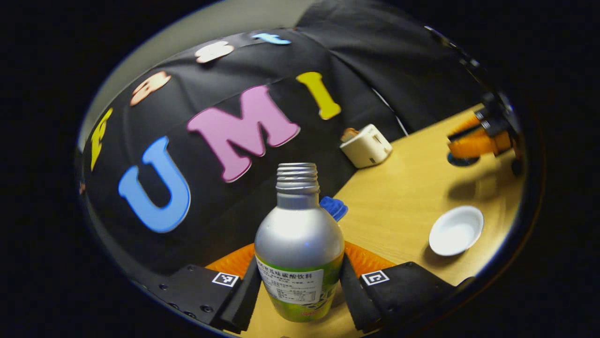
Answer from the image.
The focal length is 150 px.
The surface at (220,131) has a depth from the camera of 425 mm.
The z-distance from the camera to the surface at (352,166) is 631 mm.
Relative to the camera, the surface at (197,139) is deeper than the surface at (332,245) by 318 mm.
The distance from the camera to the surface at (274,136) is 497 mm.
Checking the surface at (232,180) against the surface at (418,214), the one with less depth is the surface at (418,214).
